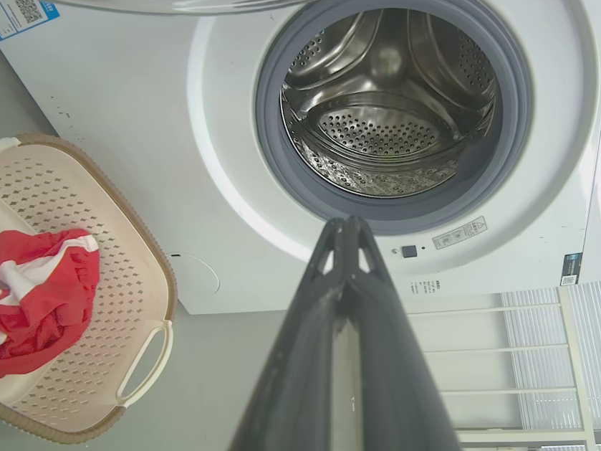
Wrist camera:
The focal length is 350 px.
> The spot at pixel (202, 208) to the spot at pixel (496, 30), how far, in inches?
18.0 inches
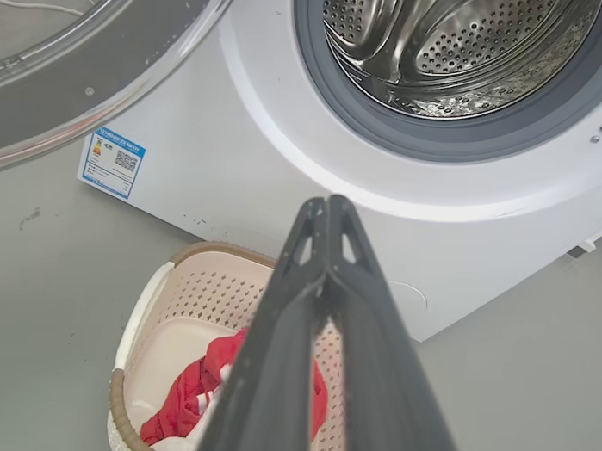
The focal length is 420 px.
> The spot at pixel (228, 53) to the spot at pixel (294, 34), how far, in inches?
2.9 inches
